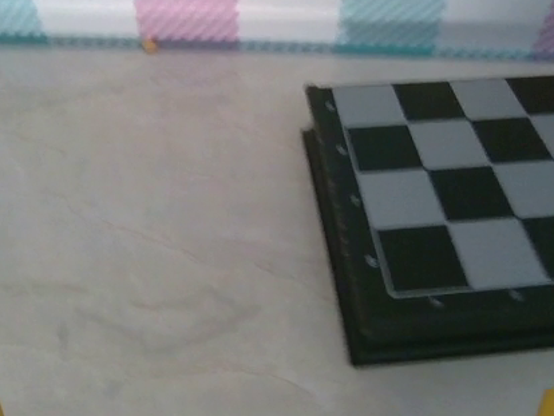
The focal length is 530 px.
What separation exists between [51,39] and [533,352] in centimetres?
45.7

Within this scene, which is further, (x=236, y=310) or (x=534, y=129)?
(x=534, y=129)

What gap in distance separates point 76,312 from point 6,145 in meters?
0.155

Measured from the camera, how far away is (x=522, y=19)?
1.492 feet

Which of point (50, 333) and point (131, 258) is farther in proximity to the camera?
point (131, 258)

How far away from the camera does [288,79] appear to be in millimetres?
429

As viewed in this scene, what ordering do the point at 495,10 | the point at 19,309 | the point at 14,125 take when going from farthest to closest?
the point at 495,10, the point at 14,125, the point at 19,309

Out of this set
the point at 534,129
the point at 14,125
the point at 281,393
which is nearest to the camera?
the point at 281,393

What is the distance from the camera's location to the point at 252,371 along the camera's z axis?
0.268 meters

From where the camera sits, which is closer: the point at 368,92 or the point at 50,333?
the point at 50,333

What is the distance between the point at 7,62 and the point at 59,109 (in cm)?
8.3

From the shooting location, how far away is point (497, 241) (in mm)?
276

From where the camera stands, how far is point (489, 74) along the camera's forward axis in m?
0.455

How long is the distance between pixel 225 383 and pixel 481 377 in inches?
5.17

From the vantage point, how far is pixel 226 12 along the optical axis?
0.455 meters

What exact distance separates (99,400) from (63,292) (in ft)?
0.228

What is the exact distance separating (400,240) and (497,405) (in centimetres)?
9.5

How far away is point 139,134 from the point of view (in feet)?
1.247

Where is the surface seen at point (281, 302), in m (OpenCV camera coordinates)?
(0.003, 0.053, 0.295)

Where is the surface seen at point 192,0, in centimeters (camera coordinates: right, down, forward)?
(-7.2, -17.7, 44.9)

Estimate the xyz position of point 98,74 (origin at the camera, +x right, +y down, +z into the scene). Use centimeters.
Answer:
(-14.5, -10.8, 42.4)

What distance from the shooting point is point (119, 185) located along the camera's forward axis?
1.139 ft

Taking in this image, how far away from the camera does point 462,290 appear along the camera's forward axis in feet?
0.838
